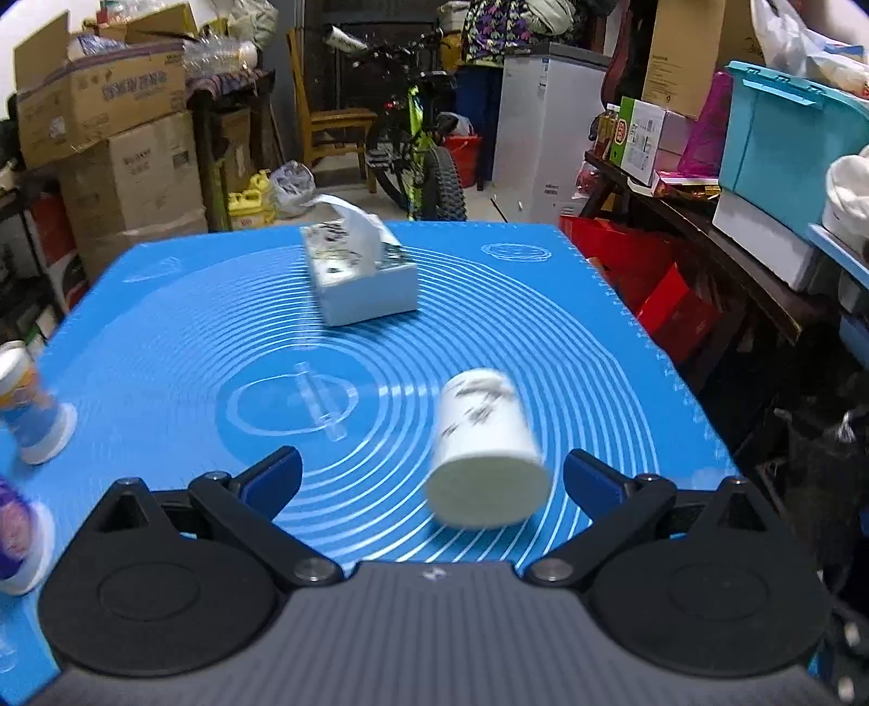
Sorting objects by depth in ascending order, with depth measured from the camera, which comes first, the bicycle or the white cup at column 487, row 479?
A) the bicycle
B) the white cup
B) the white cup
If the lens is focused on the white cup, should I tell the photographer to turn the focus nearer or farther to sharpen the bicycle?
A) nearer
B) farther
B) farther
